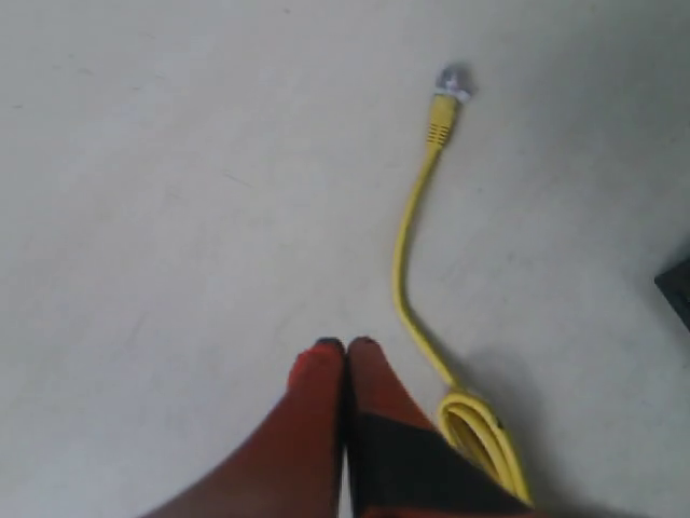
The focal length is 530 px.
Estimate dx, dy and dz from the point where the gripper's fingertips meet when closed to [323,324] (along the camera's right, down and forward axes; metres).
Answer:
(-0.011, 0.009, 0.126)

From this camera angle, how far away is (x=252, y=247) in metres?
0.26

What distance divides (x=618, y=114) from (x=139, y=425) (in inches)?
10.48

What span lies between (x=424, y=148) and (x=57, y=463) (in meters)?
0.22

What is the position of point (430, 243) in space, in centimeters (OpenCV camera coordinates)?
(4.1, 0.4, 25.0)

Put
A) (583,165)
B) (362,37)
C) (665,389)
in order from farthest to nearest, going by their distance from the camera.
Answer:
(362,37) → (583,165) → (665,389)

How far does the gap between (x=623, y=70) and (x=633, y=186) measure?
0.191 feet

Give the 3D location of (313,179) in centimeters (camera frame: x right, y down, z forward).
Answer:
(-1.5, -2.7, 26.1)

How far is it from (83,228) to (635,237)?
26.2 centimetres

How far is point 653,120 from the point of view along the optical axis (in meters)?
0.25

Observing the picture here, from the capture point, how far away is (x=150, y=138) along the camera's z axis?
10.70 inches

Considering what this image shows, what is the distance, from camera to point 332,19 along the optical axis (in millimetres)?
281

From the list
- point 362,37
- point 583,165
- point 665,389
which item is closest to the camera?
point 665,389

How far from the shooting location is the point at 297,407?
85 millimetres

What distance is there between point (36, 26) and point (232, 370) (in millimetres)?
215

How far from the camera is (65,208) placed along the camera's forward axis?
0.27 metres

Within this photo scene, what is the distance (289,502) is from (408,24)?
261 mm

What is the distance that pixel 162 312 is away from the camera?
0.25m

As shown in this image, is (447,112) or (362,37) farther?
(362,37)

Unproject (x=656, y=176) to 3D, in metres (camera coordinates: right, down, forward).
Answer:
(0.145, -0.027, 0.248)

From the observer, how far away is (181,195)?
0.866ft

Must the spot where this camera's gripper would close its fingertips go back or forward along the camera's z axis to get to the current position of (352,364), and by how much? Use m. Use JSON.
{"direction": "back", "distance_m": 0.020}

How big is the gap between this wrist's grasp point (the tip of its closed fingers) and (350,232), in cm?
13.8

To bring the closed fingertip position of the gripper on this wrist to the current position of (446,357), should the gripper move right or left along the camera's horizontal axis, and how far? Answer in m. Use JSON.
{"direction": "right", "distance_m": 0.045}

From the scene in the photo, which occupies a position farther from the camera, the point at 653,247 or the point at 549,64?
the point at 549,64

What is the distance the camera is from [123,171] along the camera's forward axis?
26.9 centimetres
